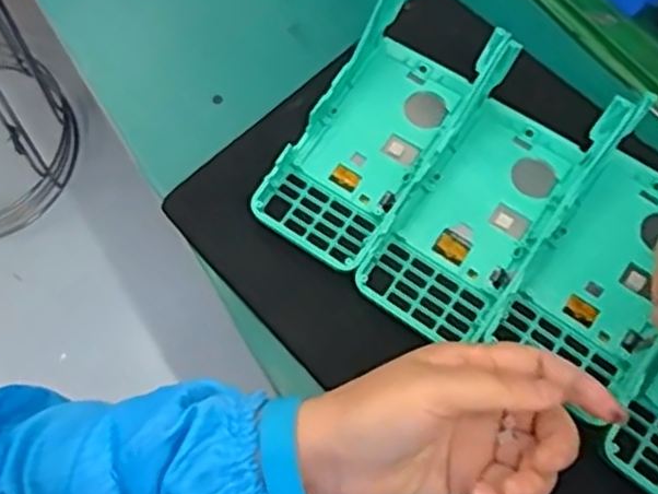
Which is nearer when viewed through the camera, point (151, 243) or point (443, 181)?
point (443, 181)

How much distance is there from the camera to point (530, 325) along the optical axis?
434mm

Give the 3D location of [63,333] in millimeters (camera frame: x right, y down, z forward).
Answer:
(-524, 170, 1407)

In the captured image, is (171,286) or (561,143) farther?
(171,286)

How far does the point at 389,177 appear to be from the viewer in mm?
455

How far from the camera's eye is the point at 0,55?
1216 millimetres

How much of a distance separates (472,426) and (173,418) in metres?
0.149

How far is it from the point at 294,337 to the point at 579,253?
17.0 cm

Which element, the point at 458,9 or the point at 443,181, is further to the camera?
the point at 458,9

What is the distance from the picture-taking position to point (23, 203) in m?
1.153

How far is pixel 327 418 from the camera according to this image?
365mm

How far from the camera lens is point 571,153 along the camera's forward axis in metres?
0.461

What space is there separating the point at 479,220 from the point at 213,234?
159 mm

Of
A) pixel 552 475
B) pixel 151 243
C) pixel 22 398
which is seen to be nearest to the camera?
pixel 552 475

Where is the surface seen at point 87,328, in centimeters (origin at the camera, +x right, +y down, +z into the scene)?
(-47.5, 15.9, 140.8)

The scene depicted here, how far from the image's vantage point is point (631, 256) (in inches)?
17.60

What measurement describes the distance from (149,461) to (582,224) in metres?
0.276

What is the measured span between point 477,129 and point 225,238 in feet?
0.558

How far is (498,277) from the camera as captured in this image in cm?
43.6

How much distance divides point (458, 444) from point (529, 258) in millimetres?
112

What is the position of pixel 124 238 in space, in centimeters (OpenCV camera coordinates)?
(-39.0, -1.6, 135.4)

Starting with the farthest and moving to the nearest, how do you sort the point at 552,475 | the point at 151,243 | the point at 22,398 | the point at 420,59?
1. the point at 151,243
2. the point at 420,59
3. the point at 22,398
4. the point at 552,475

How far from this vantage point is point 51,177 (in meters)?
1.154
